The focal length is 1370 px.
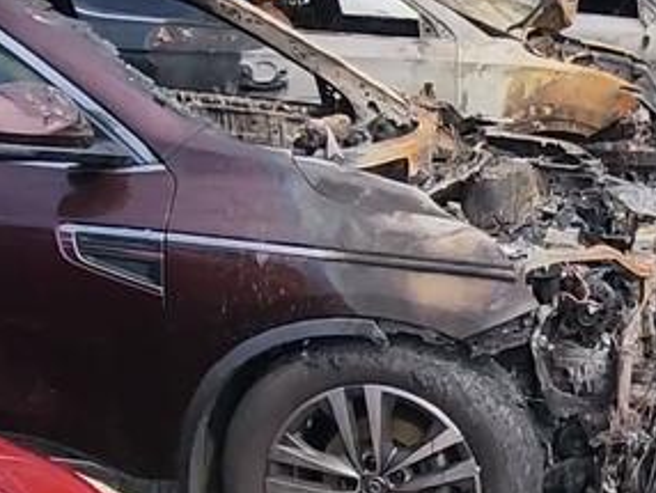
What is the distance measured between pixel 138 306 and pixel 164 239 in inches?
6.8

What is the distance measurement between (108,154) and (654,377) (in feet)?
5.11

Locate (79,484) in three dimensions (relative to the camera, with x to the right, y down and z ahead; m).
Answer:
(-0.41, 0.40, 2.30)

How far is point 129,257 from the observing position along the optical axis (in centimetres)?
328

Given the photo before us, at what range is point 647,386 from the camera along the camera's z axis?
3583mm

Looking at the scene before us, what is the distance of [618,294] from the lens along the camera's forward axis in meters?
3.73

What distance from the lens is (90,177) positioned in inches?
130

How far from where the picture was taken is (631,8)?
8.58m

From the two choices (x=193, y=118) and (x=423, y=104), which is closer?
(x=193, y=118)

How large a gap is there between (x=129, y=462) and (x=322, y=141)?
1.50m

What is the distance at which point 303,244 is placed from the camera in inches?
128

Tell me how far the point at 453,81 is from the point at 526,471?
4.34 metres

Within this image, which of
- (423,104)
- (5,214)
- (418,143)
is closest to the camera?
(5,214)

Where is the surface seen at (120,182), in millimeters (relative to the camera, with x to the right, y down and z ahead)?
(-494, -153, 3298)

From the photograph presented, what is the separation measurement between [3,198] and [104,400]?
543 mm

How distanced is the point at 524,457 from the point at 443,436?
198mm

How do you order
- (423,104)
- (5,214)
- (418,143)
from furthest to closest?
(423,104) > (418,143) > (5,214)

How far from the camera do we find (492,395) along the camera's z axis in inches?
127

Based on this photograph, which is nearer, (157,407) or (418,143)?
(157,407)

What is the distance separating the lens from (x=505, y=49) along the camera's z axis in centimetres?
740

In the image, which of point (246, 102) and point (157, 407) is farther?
point (246, 102)

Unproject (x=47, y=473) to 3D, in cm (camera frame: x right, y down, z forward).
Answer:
(-47, 38, 229)

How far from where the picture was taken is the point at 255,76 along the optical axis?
5.27 meters
